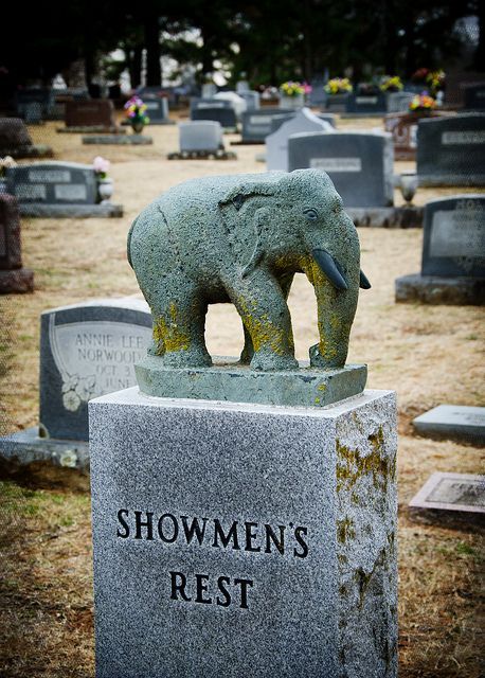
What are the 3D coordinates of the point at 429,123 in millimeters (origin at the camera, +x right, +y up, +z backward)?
(3297, 3801, -18406)

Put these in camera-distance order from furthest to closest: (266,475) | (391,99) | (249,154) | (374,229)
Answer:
(391,99) > (249,154) > (374,229) > (266,475)

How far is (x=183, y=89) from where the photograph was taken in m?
52.9

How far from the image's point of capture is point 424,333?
32.6 ft

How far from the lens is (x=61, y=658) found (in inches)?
175

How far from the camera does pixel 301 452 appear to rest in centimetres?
350

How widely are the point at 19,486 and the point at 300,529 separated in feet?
11.1

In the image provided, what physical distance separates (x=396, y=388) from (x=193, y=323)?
453 centimetres

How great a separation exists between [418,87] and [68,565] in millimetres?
40141

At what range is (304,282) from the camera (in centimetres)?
1273

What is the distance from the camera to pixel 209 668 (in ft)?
12.3

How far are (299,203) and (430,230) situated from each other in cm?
776

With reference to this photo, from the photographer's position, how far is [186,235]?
3732 mm

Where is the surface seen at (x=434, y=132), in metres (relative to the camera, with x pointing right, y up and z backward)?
(3.41, 3.66, -18.53)

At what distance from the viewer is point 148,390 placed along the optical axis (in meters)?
3.84

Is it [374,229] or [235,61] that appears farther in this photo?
[235,61]

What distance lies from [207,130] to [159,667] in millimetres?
20808

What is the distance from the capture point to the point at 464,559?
5.20 metres

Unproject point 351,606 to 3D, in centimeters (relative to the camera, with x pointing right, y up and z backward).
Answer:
(38, -92, -361)

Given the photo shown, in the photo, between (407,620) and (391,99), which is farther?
(391,99)

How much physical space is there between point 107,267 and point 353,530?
1012cm

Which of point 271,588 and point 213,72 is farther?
point 213,72

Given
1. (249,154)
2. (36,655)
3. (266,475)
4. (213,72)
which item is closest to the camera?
(266,475)
